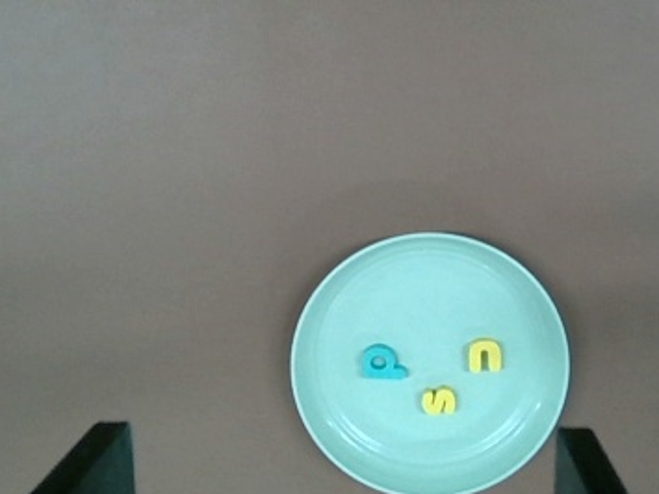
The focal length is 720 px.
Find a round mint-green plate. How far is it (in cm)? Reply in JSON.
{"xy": [424, 420], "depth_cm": 53.5}
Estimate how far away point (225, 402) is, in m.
0.542
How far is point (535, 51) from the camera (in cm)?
50.9
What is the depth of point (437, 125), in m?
0.516
